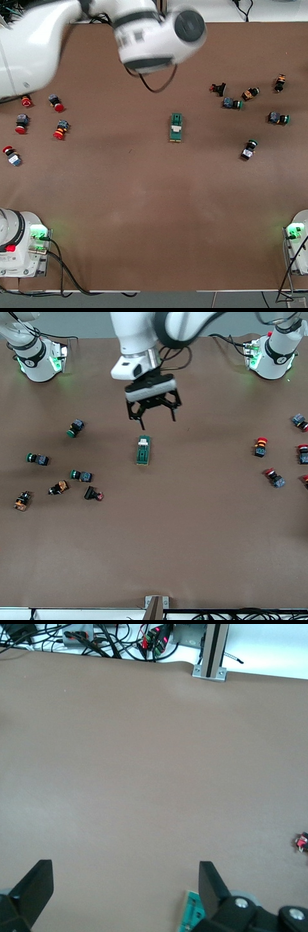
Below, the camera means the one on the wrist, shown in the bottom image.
Determine the axial distance between the fingertips and the switch at pixel (192, 913).
Answer:
About 0.213 meters
need to line up on the switch at pixel (192, 913), how much each way
Answer:
0.091 meters to the right; 0.167 meters down
